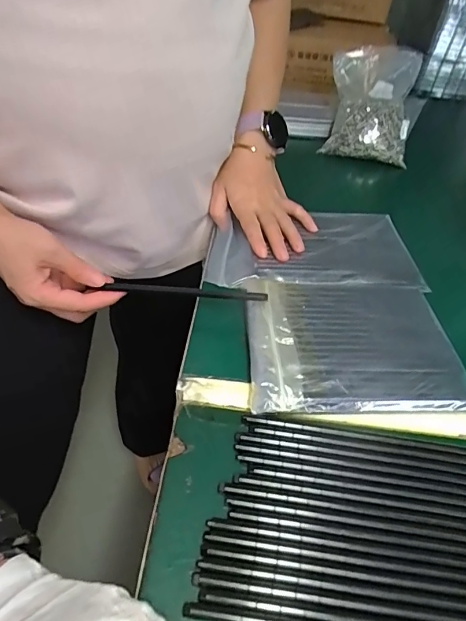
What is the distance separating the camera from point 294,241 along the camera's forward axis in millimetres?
482

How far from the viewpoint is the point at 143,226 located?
1.414ft

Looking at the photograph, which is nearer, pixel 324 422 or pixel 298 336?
pixel 324 422

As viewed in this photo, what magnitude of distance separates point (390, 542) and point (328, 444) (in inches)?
2.88

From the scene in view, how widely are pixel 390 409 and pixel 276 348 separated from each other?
102 millimetres

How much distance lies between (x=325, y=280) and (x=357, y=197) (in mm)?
306

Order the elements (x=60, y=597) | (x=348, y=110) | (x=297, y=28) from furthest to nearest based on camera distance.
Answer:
1. (x=297, y=28)
2. (x=348, y=110)
3. (x=60, y=597)

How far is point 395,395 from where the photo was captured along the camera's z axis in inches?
13.81

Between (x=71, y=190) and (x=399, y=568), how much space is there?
382 mm

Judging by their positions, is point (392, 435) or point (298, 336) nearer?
point (392, 435)

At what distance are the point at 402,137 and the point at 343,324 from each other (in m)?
0.498

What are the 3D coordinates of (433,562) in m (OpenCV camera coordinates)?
(0.127, 0.160, 0.275)

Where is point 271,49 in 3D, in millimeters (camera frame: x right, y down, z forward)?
(47, -321, 534)

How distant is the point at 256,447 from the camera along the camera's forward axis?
319mm

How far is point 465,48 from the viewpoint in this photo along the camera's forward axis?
0.992 m

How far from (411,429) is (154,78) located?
35.8 centimetres

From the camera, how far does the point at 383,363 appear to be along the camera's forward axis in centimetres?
37.4

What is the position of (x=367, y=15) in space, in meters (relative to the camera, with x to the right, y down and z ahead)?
(0.327, -0.719, 1.059)

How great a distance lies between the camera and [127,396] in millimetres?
819

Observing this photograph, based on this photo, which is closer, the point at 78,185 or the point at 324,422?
the point at 324,422

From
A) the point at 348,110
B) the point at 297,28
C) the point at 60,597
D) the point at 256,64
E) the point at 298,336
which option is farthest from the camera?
the point at 297,28

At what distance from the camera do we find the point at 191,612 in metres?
0.245

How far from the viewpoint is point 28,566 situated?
0.256 meters
